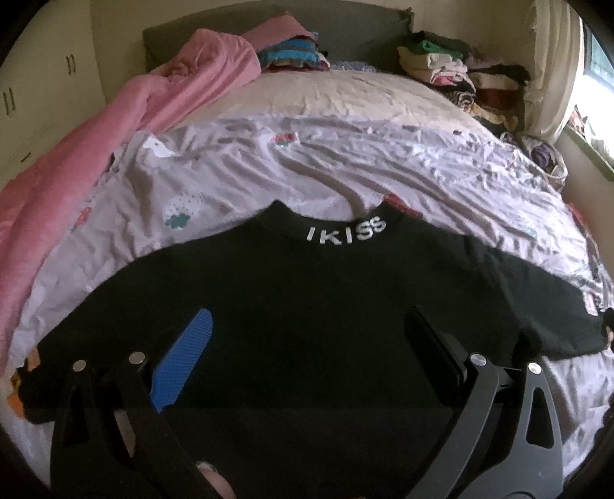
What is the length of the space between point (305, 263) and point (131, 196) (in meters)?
0.35

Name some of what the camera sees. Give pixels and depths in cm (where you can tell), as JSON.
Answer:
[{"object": "wide bed", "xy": [345, 96], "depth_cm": 74.5}, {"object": "plain cream wall", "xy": [119, 26]}, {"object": "dark olive-grey upholstered headboard", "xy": [345, 34]}, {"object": "bright daylit window", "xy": [599, 72]}, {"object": "cream curtain", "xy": [553, 62]}]

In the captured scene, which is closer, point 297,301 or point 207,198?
point 297,301

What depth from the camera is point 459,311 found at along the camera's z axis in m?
0.19

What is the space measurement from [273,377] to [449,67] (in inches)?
68.06

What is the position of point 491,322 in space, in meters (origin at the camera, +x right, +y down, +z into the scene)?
(0.189, 0.080, 0.178)

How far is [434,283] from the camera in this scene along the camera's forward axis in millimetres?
211

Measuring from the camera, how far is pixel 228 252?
22.8cm

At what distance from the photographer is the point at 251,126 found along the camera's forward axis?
1.547 ft

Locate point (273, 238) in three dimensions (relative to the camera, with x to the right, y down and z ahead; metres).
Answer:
(-0.035, -0.006, 0.241)

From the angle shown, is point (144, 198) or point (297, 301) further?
point (144, 198)

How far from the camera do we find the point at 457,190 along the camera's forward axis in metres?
0.33

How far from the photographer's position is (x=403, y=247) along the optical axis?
0.24 meters

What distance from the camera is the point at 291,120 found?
1.600 feet

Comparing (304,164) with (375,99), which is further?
(375,99)

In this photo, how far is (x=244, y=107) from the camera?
2.164 ft

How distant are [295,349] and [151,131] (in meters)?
0.69

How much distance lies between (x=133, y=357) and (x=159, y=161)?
1.420ft
